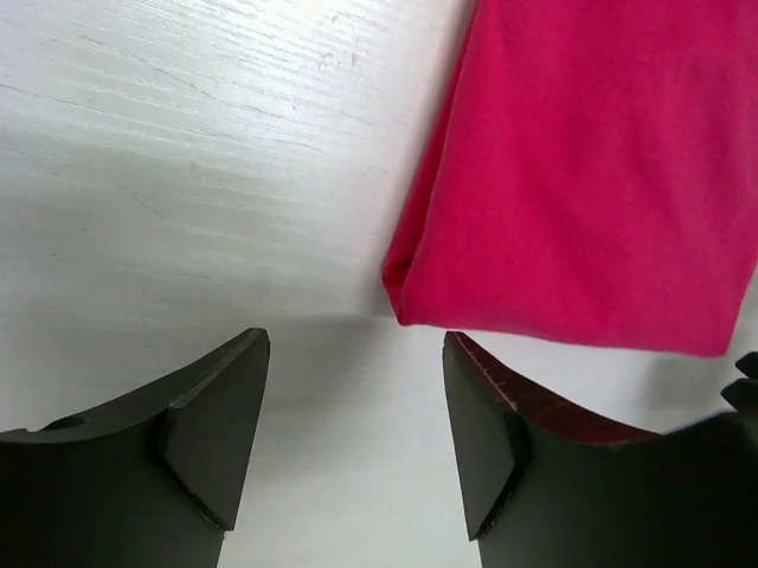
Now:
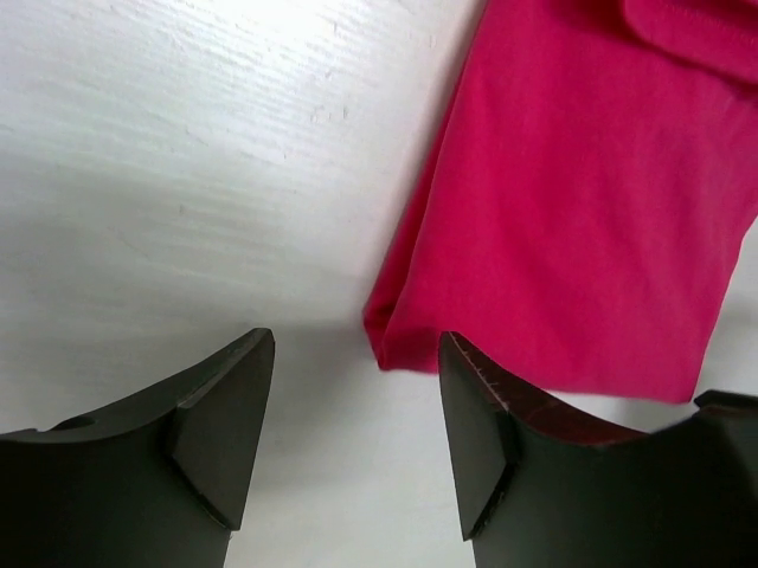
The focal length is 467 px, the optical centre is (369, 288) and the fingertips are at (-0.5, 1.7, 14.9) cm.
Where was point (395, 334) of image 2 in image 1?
[413, 289]
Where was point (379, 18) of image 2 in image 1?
out of view
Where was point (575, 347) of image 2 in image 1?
[600, 298]
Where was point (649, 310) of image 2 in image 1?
[681, 258]
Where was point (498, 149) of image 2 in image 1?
[516, 92]
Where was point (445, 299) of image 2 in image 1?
[464, 252]
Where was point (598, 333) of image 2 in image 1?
[625, 286]
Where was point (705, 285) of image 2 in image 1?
[742, 231]
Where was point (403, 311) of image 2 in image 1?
[420, 265]
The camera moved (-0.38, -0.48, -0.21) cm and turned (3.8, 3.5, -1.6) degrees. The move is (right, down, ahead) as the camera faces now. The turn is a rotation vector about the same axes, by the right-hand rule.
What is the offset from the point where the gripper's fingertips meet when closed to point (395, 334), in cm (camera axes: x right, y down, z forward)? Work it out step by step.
Match in image 1: (413, 289)
Lens distortion: small
Without the rotation = (413, 289) rotated by (-3.8, -3.5, 1.6) degrees = (384, 321)
Disparity in y = 321 − 334 = -13 px
Pixels from centre = 321 − 288 = 33 px
Depth = (focal length × move down − pixels from centre × move ahead) ÷ disparity = (467 × (-0.48) − 33 × (-0.21)) ÷ (-13) = (-224.16 − (-6.93)) ÷ (-13) = -217.23 ÷ (-13) = 16.7 cm
Right of the camera = (x − centre x) × depth ÷ focal length = (395 − 369) × 16.7 ÷ 467 = 0.9 cm
Down from the camera = (y − centre y) × depth ÷ focal length = (334 − 288) × 16.7 ÷ 467 = 1.6 cm
From the fingertips = (right, down, depth) − fingertips = (0.9, 1.6, 16.7) − (-0.5, 1.7, 14.9) = (1.4, -0.1, 1.8) cm
Between the fingers? maybe
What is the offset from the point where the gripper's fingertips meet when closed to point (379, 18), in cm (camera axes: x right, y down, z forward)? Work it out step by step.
Match in image 1: out of view, so can't triangulate
Depth by eye ≈ 13.7 cm
Right of the camera = (x − centre x) × depth ÷ focal length = (379 − 369) × 13.7 ÷ 467 = 0.3 cm
Down from the camera = (y − centre y) × depth ÷ focal length = (18 − 288) × 13.7 ÷ 467 = -7.9 cm
From the fingertips = (right, down, depth) − fingertips = (0.3, -7.9, 13.7) − (-0.5, 1.7, 14.9) = (0.8, -9.6, -1.2) cm
Between the fingers? no
